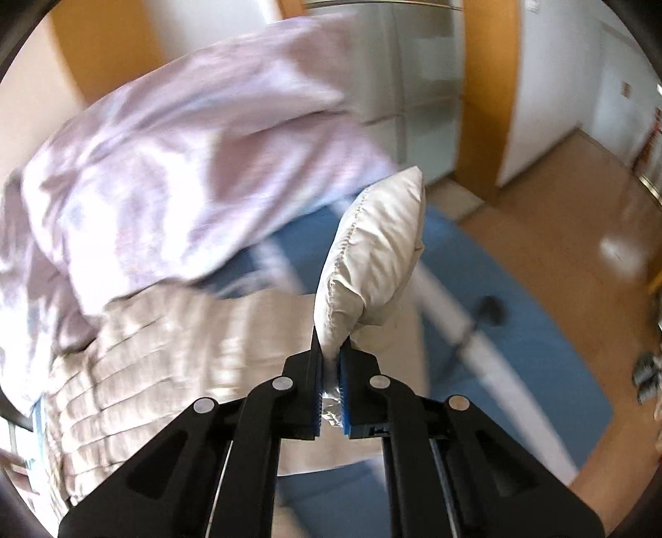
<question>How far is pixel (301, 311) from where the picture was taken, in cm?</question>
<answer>Estimated at 27.3 cm.</answer>
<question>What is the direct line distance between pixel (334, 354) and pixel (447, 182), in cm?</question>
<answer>Close to 170.7 cm.</answer>
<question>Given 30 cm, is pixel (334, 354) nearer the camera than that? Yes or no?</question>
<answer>yes</answer>
